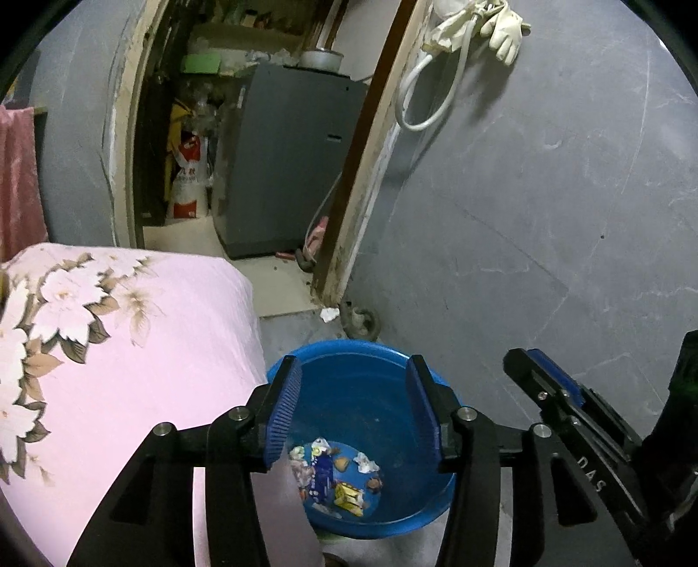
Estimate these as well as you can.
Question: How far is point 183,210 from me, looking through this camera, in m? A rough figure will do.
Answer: Roughly 1.24 metres.

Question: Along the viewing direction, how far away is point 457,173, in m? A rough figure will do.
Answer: Roughly 0.64 metres.

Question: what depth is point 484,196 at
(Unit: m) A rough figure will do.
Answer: Roughly 0.58 metres.

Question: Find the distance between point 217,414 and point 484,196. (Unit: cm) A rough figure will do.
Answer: Roughly 69 centimetres.

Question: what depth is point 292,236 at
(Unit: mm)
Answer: Roughly 1195 millimetres.

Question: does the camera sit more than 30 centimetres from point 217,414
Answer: No.

